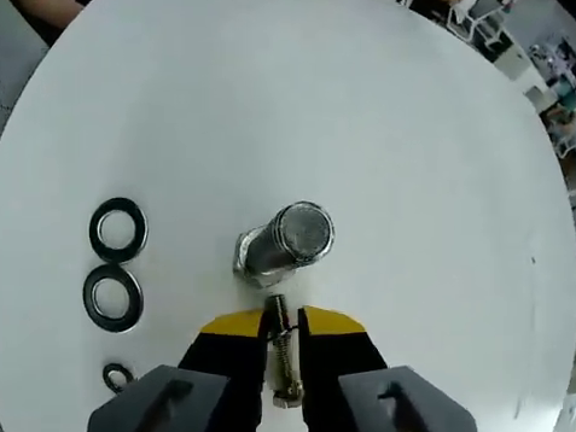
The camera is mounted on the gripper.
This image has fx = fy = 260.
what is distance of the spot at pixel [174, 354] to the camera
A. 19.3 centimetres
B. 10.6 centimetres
B
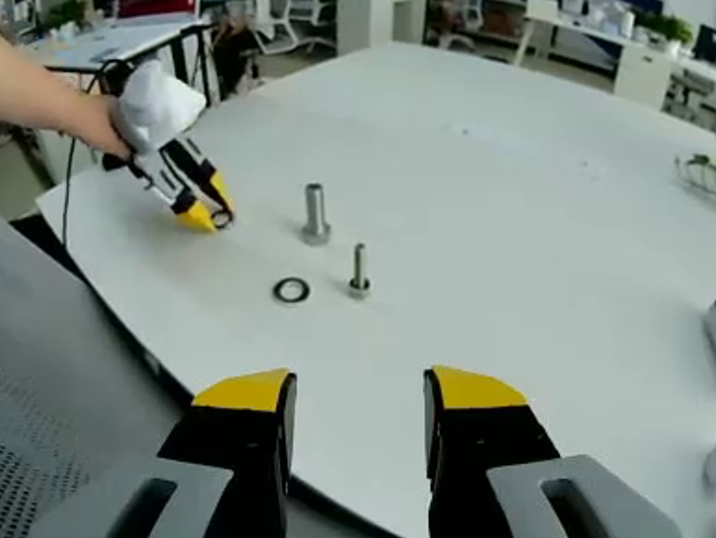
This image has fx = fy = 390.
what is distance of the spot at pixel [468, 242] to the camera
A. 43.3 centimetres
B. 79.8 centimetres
A
